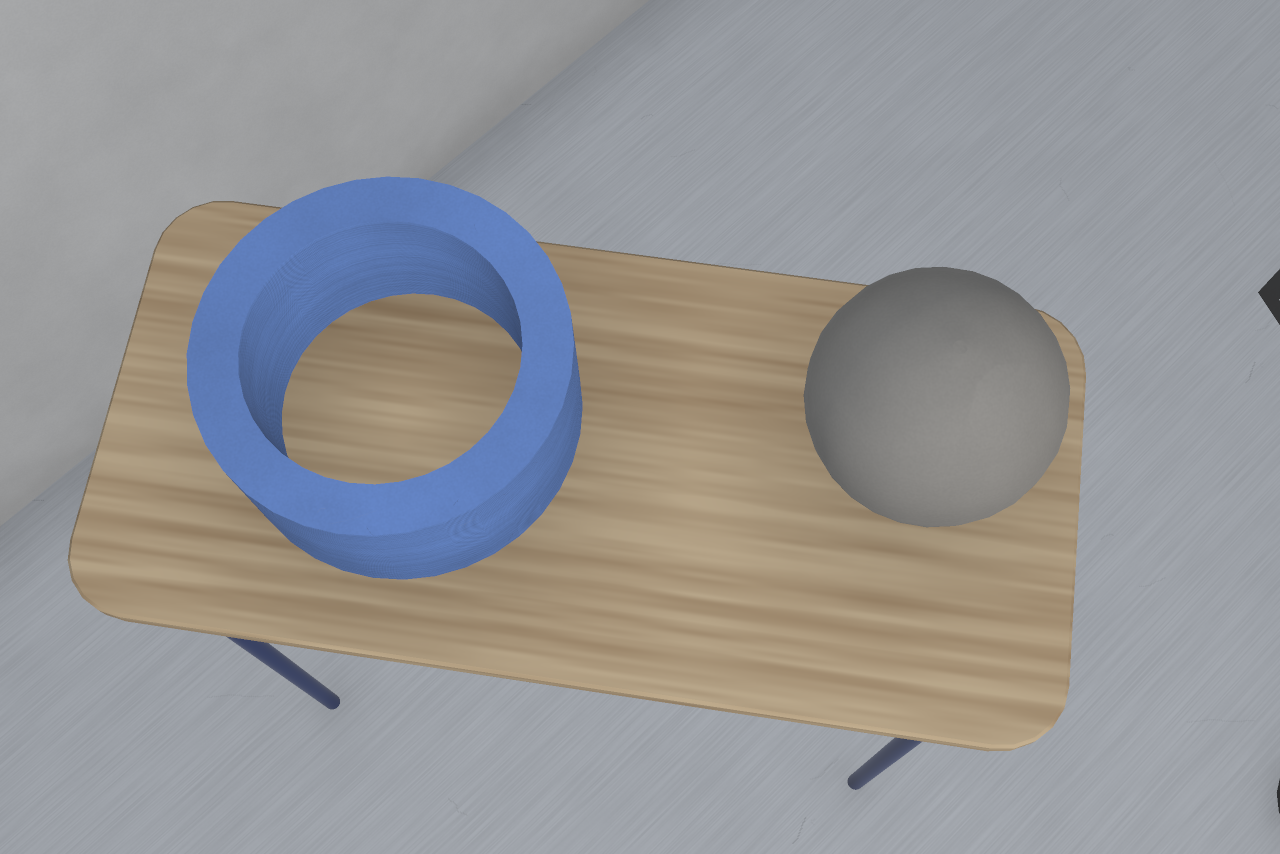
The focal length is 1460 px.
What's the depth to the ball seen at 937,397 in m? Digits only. 0.362
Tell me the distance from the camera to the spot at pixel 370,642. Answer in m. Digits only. 0.411
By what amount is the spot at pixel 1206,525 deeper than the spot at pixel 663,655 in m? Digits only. 0.254
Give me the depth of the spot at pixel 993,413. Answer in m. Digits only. 0.362
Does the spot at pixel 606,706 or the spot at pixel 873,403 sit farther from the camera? spot at pixel 606,706
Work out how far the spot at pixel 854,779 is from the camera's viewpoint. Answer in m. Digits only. 0.607
